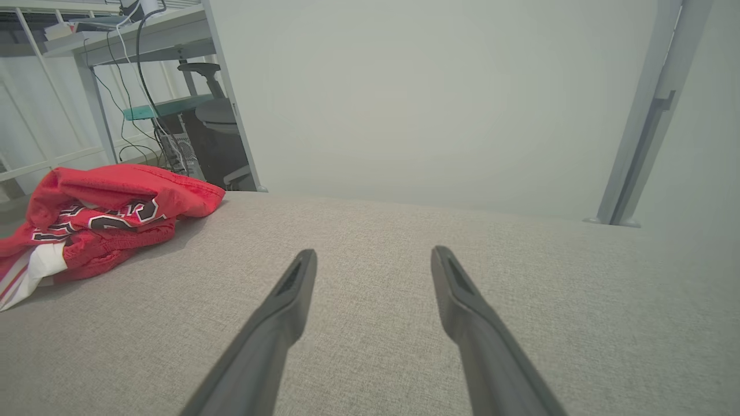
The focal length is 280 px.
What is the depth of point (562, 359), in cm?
19.9
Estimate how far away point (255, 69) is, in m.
0.697
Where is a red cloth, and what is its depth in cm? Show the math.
Position in the image: (142, 195)
Edge pixels: (108, 165), (113, 265)
Apparent size = sqrt((113 - 108)^2 + (265 - 165)^2) = 100 px
Physical size ≈ 12.9 cm
Distance = focal length * physical size / apparent size = 280 * 12.9 / 100 = 36.1 cm
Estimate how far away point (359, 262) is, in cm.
31.8
